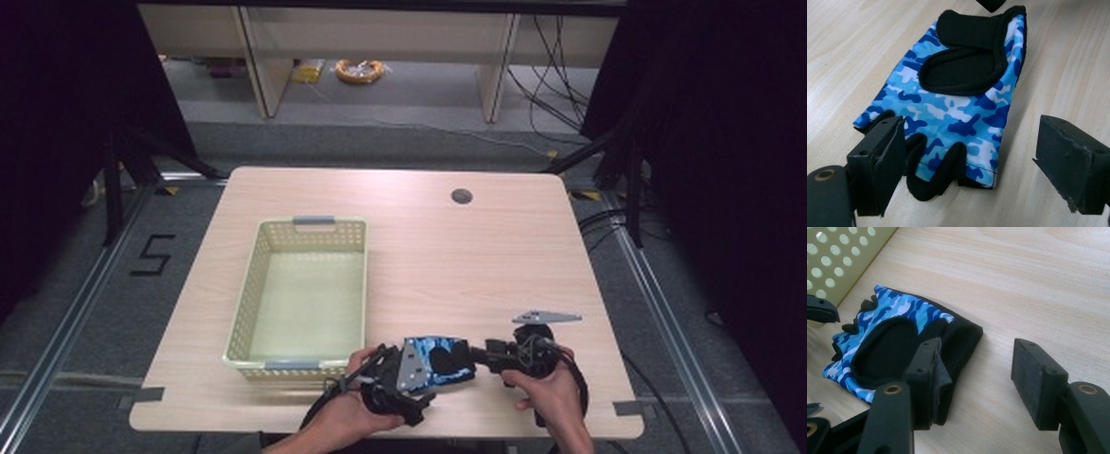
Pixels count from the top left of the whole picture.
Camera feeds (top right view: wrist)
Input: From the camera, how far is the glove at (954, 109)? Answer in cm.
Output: 11.3 cm
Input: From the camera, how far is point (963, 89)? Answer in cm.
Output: 11.3 cm
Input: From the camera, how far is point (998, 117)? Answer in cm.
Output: 10.8 cm
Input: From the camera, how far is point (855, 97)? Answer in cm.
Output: 16.1 cm
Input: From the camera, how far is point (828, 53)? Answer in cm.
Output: 18.8 cm
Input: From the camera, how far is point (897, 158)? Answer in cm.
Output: 8.1 cm
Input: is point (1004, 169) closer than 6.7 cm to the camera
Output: no
